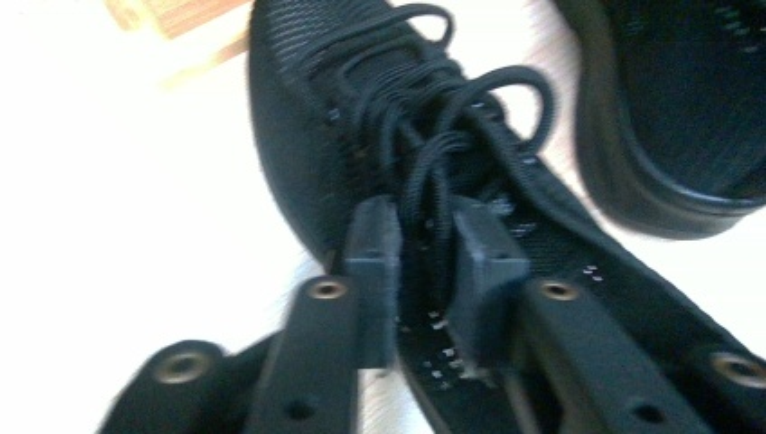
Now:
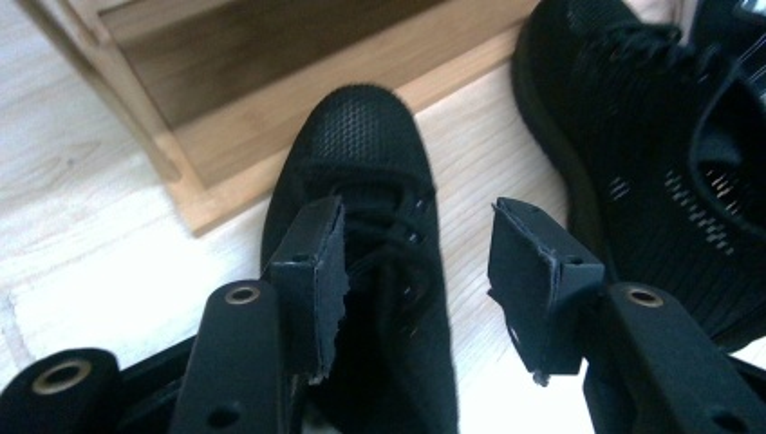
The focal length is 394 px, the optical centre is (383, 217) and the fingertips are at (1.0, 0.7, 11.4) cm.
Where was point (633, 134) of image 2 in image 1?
out of view
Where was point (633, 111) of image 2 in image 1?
out of view
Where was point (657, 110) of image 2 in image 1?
out of view
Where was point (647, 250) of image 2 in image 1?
[668, 88]
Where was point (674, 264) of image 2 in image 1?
[701, 97]
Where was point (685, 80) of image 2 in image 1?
out of view
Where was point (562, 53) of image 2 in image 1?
out of view
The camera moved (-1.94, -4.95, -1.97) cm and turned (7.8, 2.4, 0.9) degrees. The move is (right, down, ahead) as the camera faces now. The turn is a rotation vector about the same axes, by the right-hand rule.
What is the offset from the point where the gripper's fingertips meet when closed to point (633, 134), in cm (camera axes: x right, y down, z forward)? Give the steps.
Same point in image 1: out of view, so can't triangulate
Depth ≈ 20.2 cm
Right of the camera ≈ 13.0 cm
Down from the camera ≈ -4.3 cm
Offset = (right, down, depth) - fingertips = (13.0, -4.3, 20.2) - (1.0, 0.7, 11.4) = (12.0, -5.0, 8.8) cm
Would closing now pinch that exact spot? no
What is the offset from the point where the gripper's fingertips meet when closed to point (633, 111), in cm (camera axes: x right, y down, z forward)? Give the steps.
Same point in image 1: out of view, so can't triangulate
Depth ≈ 20.4 cm
Right of the camera ≈ 13.1 cm
Down from the camera ≈ -5.6 cm
Offset = (right, down, depth) - fingertips = (13.1, -5.6, 20.4) - (1.0, 0.7, 11.4) = (12.1, -6.3, 9.0) cm
Would closing now pinch that exact spot? no
